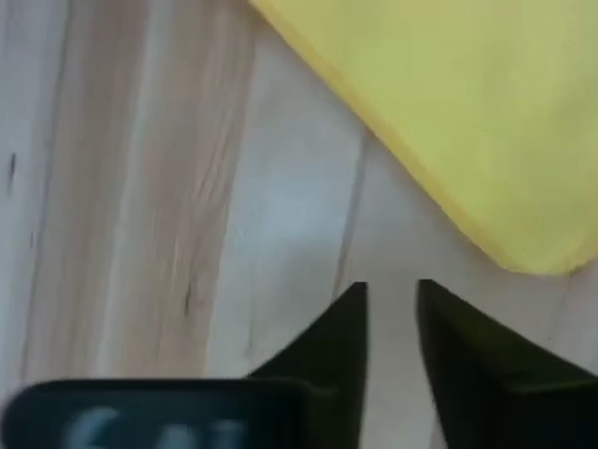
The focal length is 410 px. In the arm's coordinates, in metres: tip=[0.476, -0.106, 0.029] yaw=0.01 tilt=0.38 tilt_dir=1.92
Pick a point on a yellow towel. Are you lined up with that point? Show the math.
Yellow towel: pixel (511, 114)
Spot straight below the gripper: (393, 286)
Offset right in the picture ~ 0.038 m
Offset up in the picture ~ 0.056 m
Picture right, in the arm's axes = (cos(yaw), sin(yaw)) = (cos(0.01), sin(0.01)) = (1.000, 0.010)
Picture up, in the arm's axes = (-sin(yaw), cos(yaw)) = (-0.010, 1.000)
Move = offset right * picture right + offset up * picture up = 0.038 * (1.000, 0.010) + 0.056 * (-0.010, 1.000) = (0.037, 0.056) m
New position = tip + move = (0.476, -0.106) + (0.037, 0.056) = (0.513, -0.050) m
Distance to move = sqrt(0.037**2 + 0.056**2) = 0.067 m
Lined up (within 0.02 m)? 0.067 >= 0.02, so no
